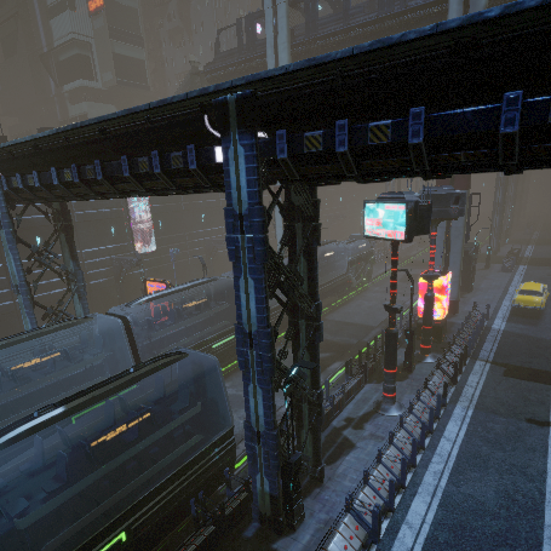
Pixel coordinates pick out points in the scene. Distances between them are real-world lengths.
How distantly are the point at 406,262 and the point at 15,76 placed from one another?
64.5m

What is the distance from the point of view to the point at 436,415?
54.2 ft

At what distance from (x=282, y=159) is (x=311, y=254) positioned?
12.3ft

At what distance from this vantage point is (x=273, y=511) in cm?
1096

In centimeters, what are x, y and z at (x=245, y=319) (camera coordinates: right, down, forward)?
(-79, 116, 992)

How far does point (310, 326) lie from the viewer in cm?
1184

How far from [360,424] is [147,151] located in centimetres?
1345

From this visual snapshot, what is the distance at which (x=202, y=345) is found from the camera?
841 inches

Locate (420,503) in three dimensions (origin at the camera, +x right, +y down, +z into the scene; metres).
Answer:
(4.75, 7.47, 12.08)

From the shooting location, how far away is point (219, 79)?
39352mm

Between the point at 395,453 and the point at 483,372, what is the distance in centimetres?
974

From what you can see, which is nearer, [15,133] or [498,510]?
[498,510]

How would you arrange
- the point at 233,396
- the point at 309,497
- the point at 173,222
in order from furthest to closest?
the point at 173,222 > the point at 233,396 > the point at 309,497

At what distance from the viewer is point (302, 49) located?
1330 inches

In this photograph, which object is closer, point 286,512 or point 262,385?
point 262,385

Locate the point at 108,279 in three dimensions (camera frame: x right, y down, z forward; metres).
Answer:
(-15.37, 0.47, 35.38)

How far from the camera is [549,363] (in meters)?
21.1

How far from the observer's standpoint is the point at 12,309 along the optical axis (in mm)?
28913

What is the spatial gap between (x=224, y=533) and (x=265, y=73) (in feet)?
39.8

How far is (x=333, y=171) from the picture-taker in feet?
26.9

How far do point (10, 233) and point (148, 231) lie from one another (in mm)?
22364

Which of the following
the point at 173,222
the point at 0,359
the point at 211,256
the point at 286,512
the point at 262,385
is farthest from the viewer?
the point at 211,256

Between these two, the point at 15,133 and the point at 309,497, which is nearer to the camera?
the point at 309,497
